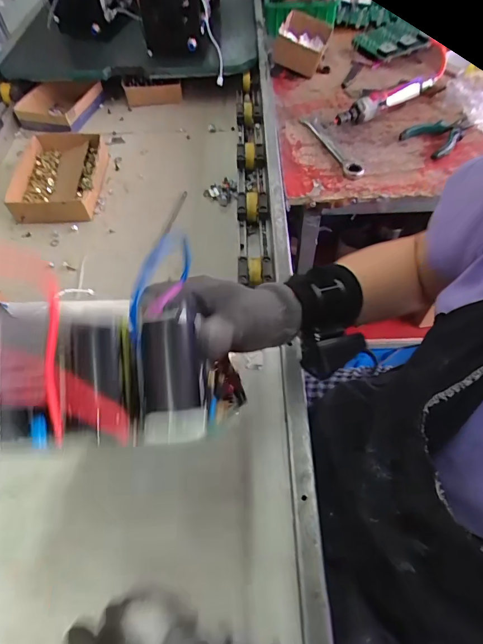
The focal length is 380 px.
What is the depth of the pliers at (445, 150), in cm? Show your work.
Opposite edges: (398, 139), (471, 126)
Physical size across the view ≈ 12.9 cm
Size in the image = √((471 − 398)² + (139 − 126)²) = 74 px
Depth = focal length × physical size ÷ size in the image = 380 × 12.9 ÷ 74 = 66.2 cm
